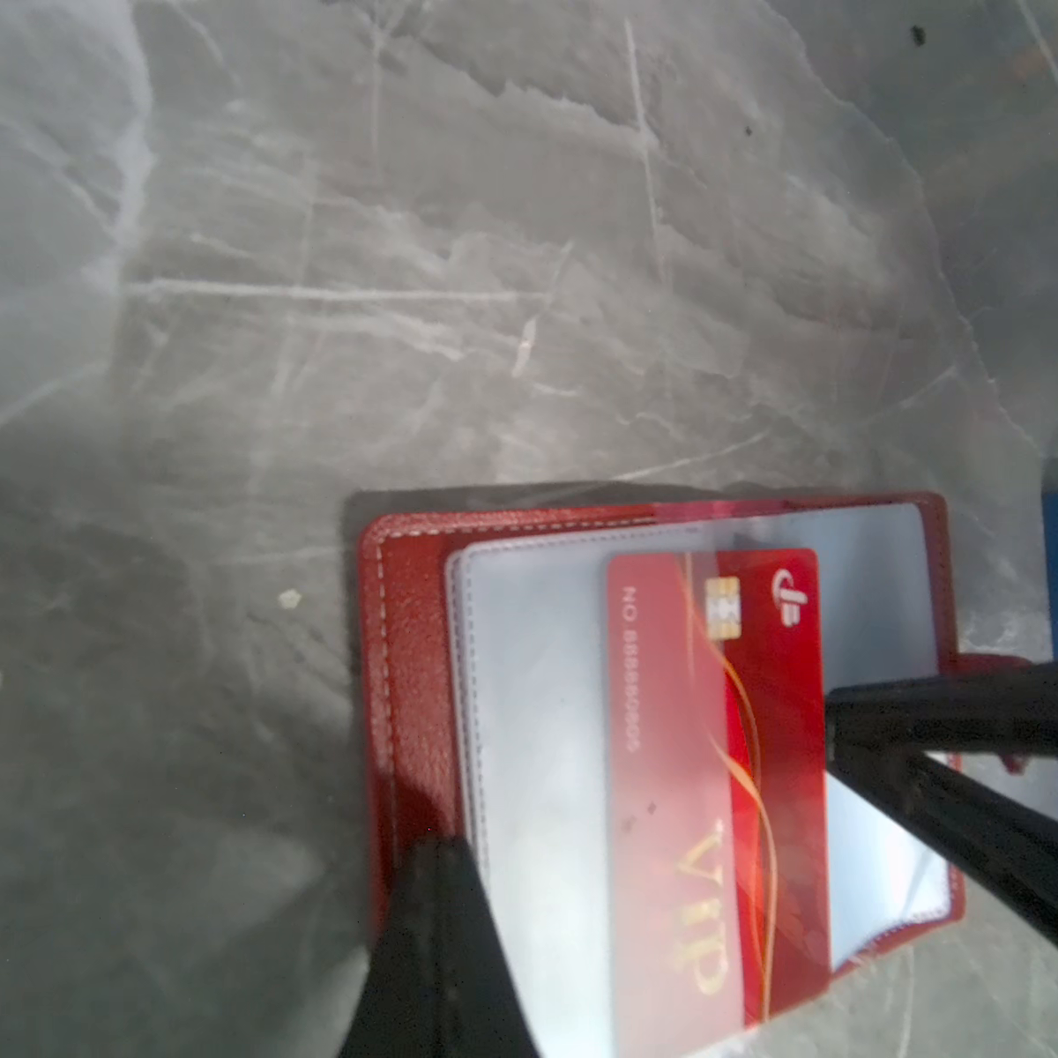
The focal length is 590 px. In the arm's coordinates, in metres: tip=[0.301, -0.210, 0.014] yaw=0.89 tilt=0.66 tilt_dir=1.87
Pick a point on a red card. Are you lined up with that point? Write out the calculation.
Red card: pixel (711, 761)
Where the gripper would land if it went straight down: (442, 875)
Error right in the image ≈ 0.052 m
Error up in the image ≈ 0.012 m
Image right, in the arm's axes = (cos(yaw), sin(yaw)) = (cos(0.89), sin(0.89)) = (0.629, 0.777)
Image up, in the arm's axes = (-sin(yaw), cos(yaw)) = (-0.777, 0.629)
Move = error right × image right + error up × image up = 0.052 × (0.629, 0.777) + 0.012 × (-0.777, 0.629) = (0.023, 0.048) m
Target = tip + move = (0.301, -0.210) + (0.023, 0.048) = (0.324, -0.162) m
Distance to move = √(0.023² + 0.048²) = 0.053 m
Lined up (within 0.02 m)? 0.053 ≥ 0.02, so no
